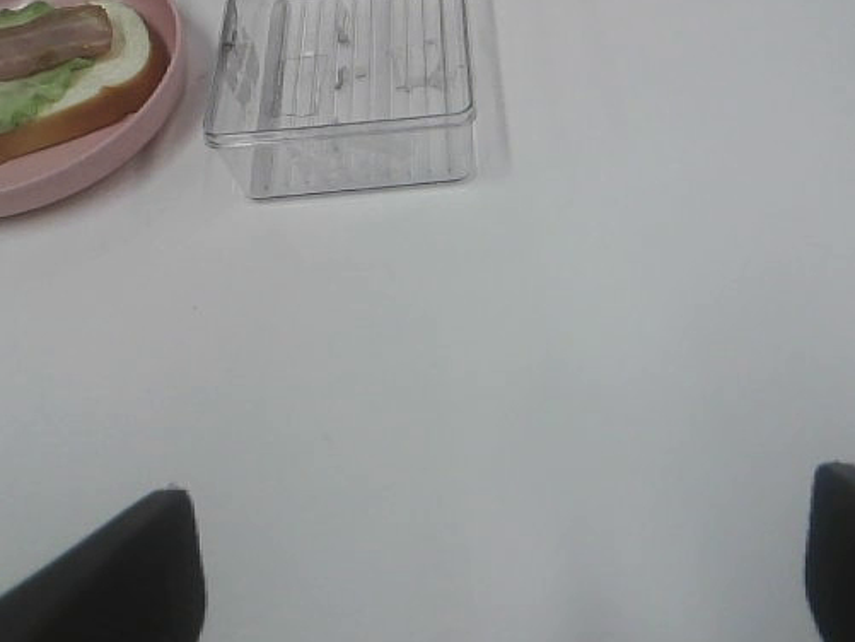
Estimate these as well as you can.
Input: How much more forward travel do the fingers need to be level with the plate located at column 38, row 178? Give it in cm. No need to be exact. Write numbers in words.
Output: thirty-three centimetres
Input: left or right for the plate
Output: left
